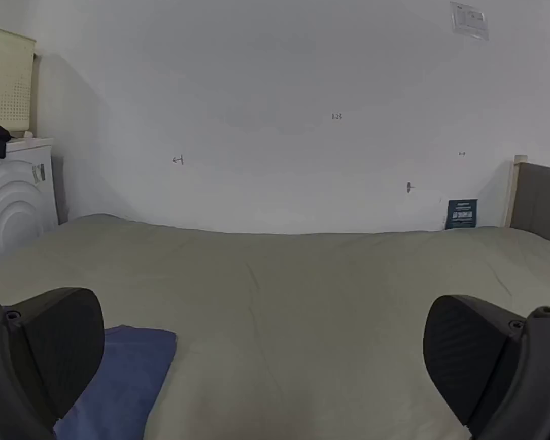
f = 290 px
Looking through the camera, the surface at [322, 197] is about 116.0 centimetres away.
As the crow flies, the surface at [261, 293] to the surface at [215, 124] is 69.6 centimetres.
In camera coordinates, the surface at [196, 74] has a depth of 100.9 centimetres.
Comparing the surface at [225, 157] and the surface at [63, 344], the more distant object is the surface at [225, 157].
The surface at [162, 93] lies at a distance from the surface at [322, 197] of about 79.1 centimetres.
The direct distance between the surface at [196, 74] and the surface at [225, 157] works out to 36.1 centimetres.
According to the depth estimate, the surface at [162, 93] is 103.2 centimetres from the camera.
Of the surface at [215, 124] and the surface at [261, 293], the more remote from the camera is the surface at [215, 124].
